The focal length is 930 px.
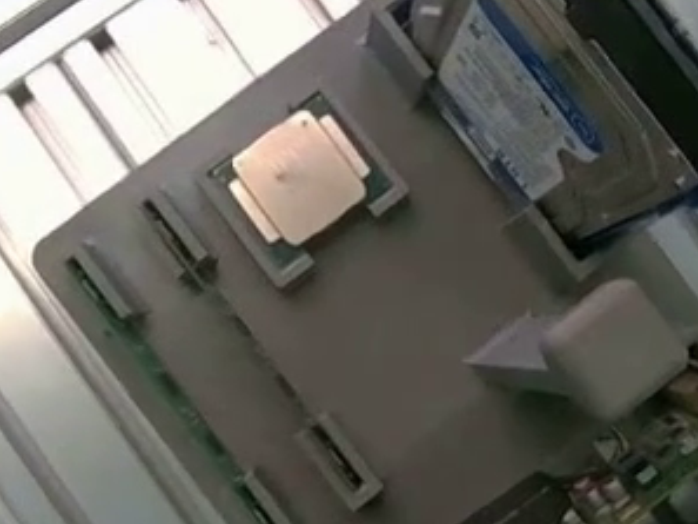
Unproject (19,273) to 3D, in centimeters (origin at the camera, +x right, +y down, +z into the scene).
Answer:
(-13.5, 0.5, 37.8)

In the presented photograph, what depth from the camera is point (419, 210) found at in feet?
1.229

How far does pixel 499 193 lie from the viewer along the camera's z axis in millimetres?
377

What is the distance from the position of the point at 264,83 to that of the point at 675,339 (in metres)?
0.206

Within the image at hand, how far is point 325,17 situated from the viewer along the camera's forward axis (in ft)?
1.293

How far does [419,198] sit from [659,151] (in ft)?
0.480

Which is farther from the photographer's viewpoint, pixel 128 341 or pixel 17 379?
pixel 17 379

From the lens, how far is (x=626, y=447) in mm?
333

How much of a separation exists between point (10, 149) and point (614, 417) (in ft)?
0.880

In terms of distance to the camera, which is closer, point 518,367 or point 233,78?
point 518,367

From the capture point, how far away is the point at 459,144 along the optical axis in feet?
1.240

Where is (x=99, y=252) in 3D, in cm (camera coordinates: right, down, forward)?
(-9.8, -0.3, 36.5)

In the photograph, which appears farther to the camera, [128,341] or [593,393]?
[128,341]

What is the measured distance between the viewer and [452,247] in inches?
14.72

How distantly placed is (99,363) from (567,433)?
192mm

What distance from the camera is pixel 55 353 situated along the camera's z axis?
0.374 meters

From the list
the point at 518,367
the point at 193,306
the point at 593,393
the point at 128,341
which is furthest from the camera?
the point at 193,306

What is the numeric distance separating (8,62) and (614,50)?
258 millimetres

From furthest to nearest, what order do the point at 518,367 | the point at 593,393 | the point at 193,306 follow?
the point at 193,306 → the point at 518,367 → the point at 593,393

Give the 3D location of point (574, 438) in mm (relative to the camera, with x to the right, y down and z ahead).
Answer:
(90, 71, 368)

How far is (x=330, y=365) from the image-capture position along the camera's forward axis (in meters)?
0.367

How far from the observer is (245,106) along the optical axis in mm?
377

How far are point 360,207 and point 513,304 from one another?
73mm
